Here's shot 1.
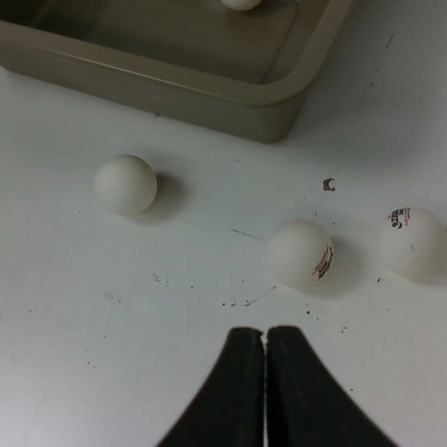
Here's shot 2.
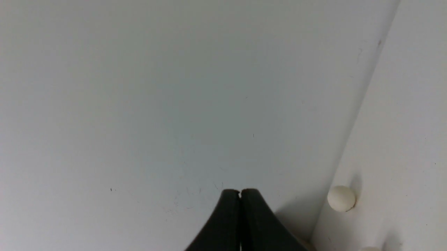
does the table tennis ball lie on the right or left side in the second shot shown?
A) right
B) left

A

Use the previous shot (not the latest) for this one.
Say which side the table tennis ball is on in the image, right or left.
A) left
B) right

A

